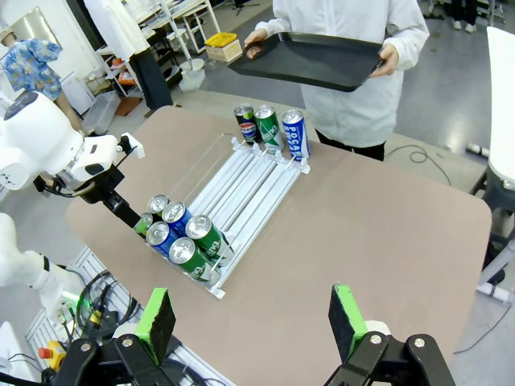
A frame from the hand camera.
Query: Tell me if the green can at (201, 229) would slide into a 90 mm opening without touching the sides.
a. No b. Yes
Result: b
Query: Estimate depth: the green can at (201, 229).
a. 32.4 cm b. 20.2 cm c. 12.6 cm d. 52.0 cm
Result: d
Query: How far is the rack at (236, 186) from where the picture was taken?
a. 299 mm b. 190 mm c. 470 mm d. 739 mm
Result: d
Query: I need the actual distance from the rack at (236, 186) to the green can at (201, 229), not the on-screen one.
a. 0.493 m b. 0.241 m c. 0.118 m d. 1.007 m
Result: b
